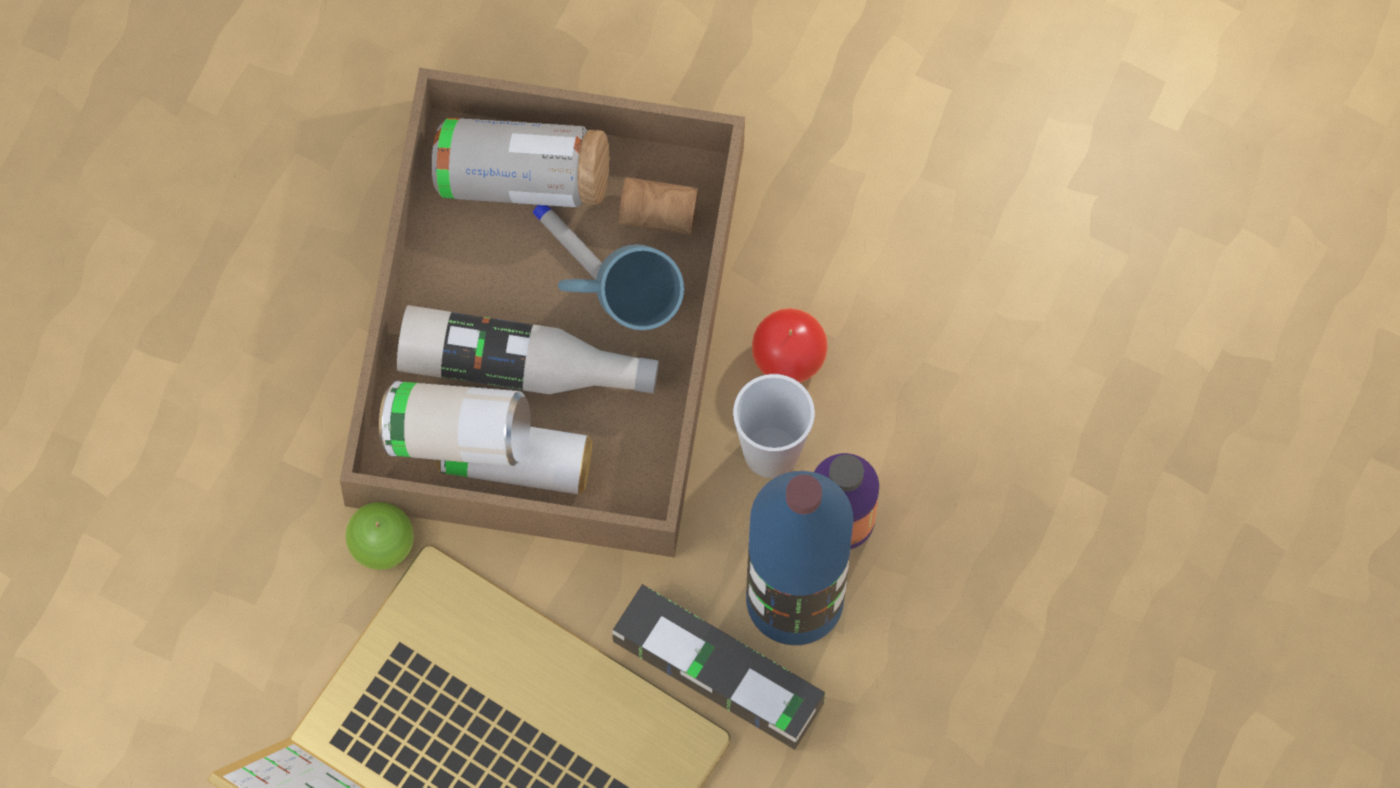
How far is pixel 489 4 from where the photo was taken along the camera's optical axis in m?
4.75

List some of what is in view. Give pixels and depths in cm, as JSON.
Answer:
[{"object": "box", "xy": [718, 666], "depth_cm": 450.6}, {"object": "bottle", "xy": [512, 355], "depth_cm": 457.6}]

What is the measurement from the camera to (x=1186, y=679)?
14.916 ft

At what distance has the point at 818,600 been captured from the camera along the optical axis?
4.43m

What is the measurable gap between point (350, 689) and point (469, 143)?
0.51 meters

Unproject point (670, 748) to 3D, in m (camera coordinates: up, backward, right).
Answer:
(-0.313, -4.510, -0.026)

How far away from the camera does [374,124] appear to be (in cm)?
471.3

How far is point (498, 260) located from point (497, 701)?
0.42 m

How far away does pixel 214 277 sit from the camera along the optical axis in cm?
466.4

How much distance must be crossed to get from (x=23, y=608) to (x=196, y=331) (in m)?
0.30

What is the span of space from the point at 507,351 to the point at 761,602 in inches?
13.06

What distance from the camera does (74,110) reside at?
471.6cm

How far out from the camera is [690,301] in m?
4.66

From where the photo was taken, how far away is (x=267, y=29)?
4.74 m

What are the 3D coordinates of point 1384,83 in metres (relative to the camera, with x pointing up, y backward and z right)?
(0.287, -4.733, 0.633)
